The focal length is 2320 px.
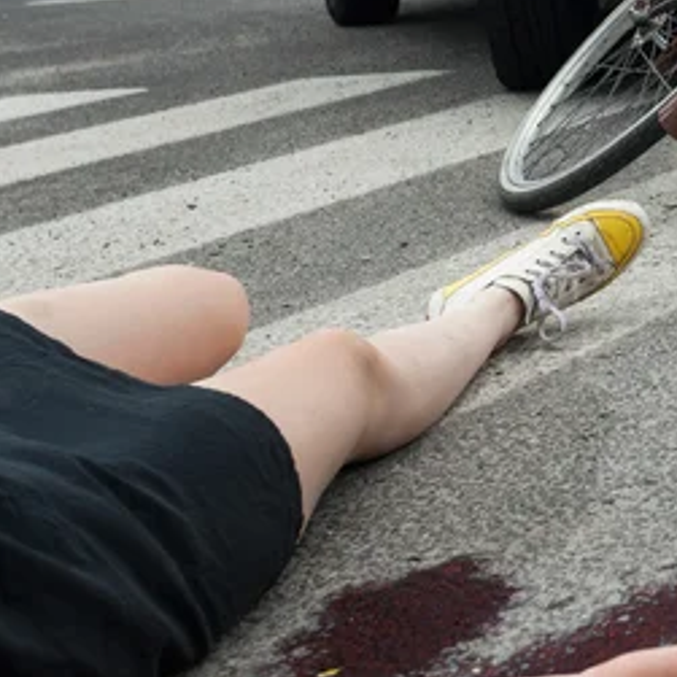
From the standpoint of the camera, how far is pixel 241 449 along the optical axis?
8.64ft

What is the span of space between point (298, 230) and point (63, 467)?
256 centimetres

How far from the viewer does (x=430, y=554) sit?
2.82 metres

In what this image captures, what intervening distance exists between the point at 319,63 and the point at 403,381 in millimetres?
4618

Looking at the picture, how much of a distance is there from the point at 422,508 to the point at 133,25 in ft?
24.2

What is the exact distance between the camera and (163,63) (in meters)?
8.38

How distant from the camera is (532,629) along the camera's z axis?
8.26 feet

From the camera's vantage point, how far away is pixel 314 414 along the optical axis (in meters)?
2.88

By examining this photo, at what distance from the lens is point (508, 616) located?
8.44ft

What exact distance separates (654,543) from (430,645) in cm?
35

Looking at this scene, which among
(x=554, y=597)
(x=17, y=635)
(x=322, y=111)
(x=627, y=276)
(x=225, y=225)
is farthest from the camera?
(x=322, y=111)

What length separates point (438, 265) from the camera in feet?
14.5

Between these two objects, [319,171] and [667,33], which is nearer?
[667,33]

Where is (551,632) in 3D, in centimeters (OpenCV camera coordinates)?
(23, 31, 250)

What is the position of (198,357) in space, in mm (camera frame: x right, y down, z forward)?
(-180, 24, 3012)

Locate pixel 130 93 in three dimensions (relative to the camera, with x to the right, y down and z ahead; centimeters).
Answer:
(-68, -80, 759)

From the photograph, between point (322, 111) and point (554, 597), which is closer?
point (554, 597)

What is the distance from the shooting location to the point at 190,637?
8.13 feet

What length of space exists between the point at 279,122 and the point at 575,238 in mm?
2744

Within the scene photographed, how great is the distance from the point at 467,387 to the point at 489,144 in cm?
218

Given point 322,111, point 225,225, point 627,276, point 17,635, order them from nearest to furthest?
1. point 17,635
2. point 627,276
3. point 225,225
4. point 322,111

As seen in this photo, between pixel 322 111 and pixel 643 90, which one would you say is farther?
pixel 322 111

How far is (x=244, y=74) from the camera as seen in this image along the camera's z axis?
305 inches
